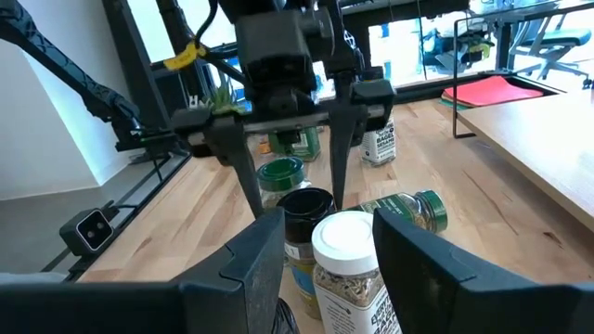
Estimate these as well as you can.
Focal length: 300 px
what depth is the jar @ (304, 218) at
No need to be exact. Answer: 0.21 meters.
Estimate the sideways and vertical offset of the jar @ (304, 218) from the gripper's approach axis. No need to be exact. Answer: 0.01 meters to the left; 0.05 meters down.
